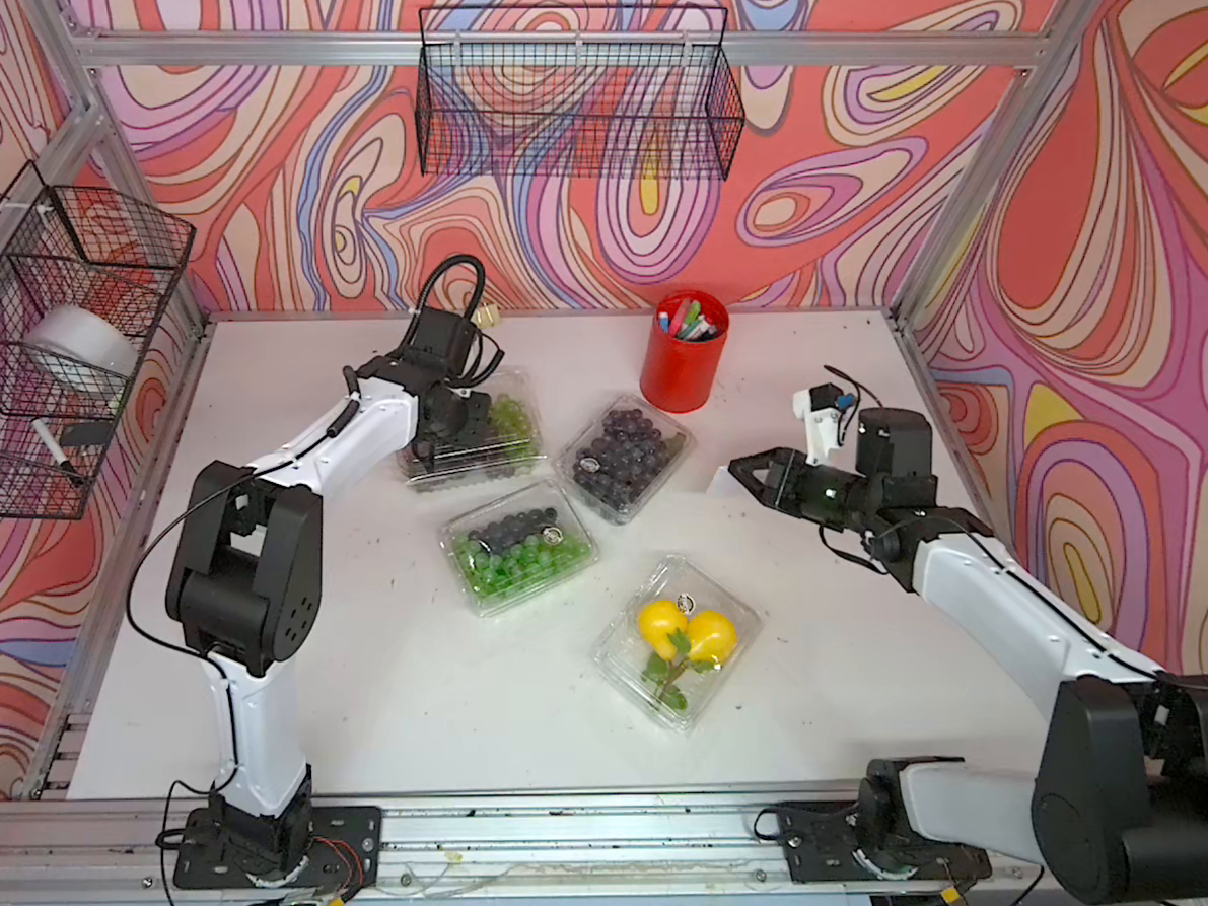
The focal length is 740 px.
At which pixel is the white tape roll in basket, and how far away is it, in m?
(86, 337), 0.754 m
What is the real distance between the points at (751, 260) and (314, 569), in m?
0.898
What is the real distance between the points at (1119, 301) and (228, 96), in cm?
109.3
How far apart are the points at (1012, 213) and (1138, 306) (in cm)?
27.1
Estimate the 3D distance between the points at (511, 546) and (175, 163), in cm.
70.0
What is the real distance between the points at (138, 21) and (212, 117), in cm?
13.4
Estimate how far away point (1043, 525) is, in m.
0.950
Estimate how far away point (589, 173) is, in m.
1.098
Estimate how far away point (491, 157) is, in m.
1.058
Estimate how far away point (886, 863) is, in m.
0.710
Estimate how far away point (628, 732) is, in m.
0.830
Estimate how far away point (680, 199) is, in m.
1.109
